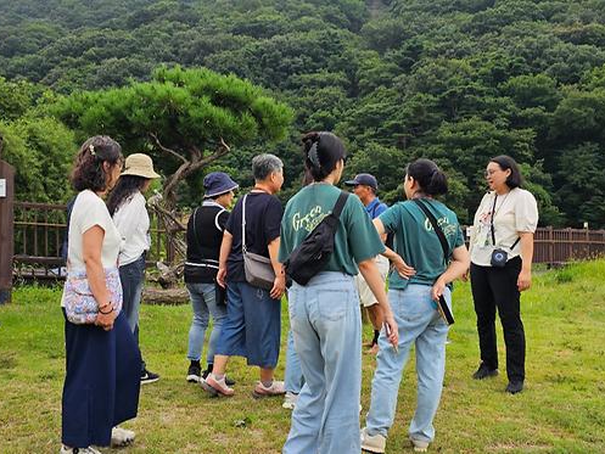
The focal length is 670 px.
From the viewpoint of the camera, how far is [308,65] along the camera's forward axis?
49.8 meters

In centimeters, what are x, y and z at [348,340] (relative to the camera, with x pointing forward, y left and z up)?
(283, -19, -48)

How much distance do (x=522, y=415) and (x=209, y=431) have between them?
195 cm

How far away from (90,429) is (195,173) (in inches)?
292

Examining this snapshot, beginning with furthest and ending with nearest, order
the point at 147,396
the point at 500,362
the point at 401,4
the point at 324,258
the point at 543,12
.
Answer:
1. the point at 401,4
2. the point at 543,12
3. the point at 500,362
4. the point at 147,396
5. the point at 324,258

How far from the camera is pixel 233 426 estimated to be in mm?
3815

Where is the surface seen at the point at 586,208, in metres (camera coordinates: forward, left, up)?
(33.39, -13.51, 0.87)

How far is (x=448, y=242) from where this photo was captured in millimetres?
3663

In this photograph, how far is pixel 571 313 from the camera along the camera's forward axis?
867cm

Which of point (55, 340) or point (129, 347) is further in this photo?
point (55, 340)

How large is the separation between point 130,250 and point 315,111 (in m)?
38.0

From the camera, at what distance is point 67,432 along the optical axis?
3051 millimetres

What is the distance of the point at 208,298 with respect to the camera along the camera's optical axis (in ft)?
15.4

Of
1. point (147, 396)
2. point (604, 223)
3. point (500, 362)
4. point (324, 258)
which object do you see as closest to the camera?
point (324, 258)

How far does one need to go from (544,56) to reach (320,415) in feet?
142

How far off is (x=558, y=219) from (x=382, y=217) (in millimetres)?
30614

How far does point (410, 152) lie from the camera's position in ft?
112

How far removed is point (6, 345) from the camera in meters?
5.91

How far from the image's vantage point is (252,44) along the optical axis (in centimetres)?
5202

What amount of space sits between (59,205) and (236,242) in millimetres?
6726

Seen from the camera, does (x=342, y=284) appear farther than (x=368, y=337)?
No

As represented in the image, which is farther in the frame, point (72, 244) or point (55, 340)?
point (55, 340)

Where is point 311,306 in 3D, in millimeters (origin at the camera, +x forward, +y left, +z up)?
(2874, -34, -339)
